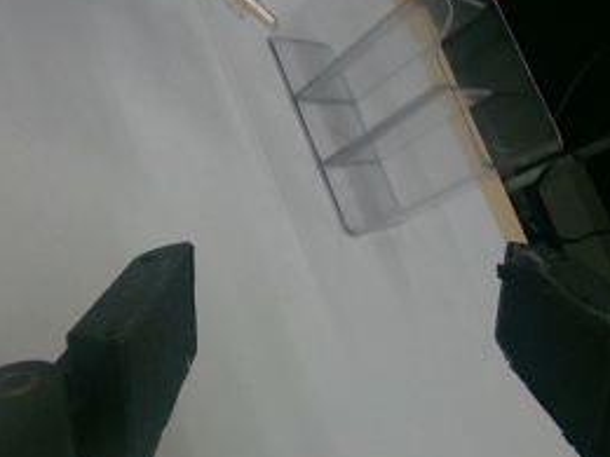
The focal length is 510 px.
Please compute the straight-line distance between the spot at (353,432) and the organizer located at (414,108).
Roughly 150 mm.

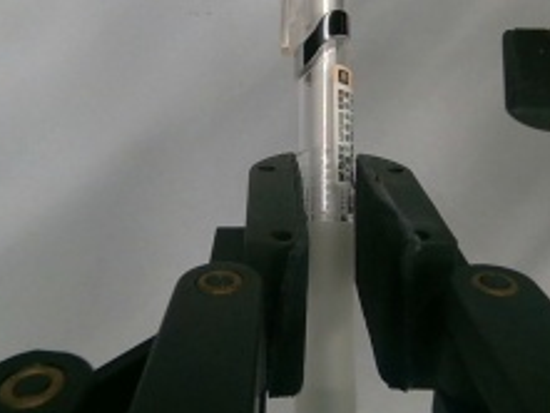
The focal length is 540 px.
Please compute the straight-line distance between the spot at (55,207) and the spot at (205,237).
Roughly 43 mm.

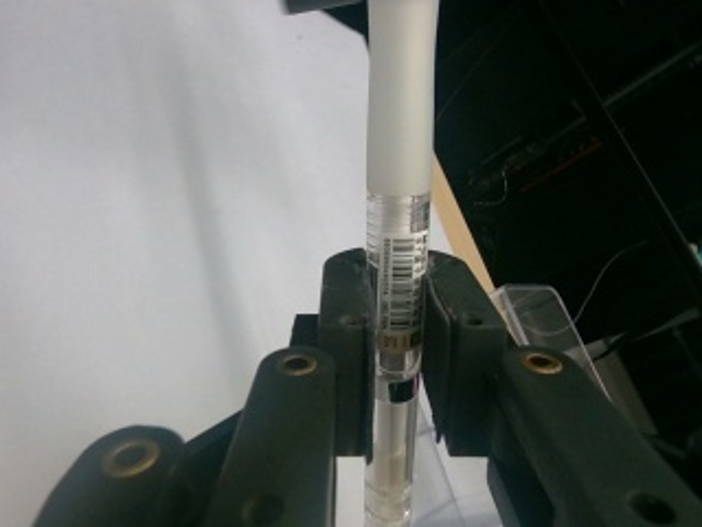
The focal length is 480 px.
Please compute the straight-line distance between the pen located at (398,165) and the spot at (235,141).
Roughly 211 mm.

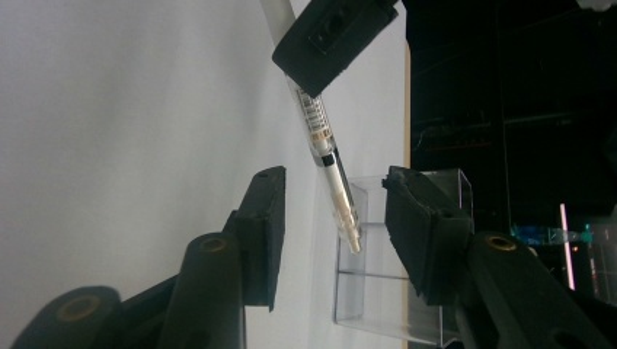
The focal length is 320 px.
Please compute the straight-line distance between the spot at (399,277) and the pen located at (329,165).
Roughly 142 mm.

